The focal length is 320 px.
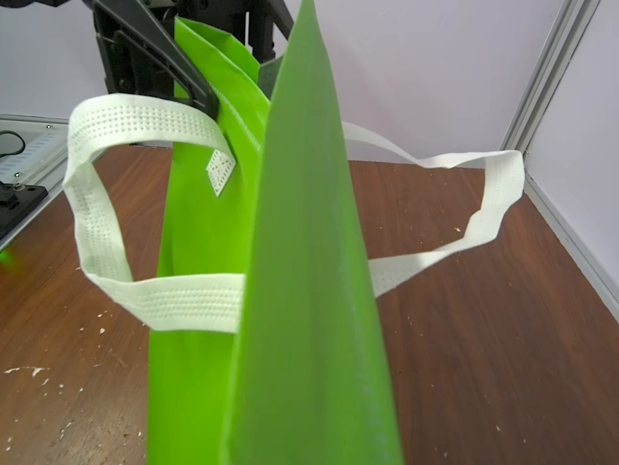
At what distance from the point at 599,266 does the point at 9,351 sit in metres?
0.658

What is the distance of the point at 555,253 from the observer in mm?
432

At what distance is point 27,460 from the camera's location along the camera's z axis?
0.239 m

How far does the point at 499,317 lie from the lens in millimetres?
354

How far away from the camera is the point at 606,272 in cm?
39.9

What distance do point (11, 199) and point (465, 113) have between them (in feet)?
2.383

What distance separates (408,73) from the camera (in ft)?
1.772

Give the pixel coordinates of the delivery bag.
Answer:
[305, 288]

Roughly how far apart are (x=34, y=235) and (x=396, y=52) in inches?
22.97

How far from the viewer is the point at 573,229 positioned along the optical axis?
456 millimetres

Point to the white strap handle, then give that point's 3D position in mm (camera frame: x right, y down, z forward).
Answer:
(142, 129), at (-64, -37, 120)

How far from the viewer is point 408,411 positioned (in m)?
0.280

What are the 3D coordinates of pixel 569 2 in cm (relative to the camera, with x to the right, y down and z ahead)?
(37.5, -31.1, 46.8)

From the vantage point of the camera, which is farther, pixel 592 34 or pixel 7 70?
pixel 7 70

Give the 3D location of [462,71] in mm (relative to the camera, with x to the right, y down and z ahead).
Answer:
(253, -249, 535)

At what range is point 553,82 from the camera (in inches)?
20.32

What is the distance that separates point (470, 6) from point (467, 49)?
0.180ft

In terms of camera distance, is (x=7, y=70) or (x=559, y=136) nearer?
(x=559, y=136)
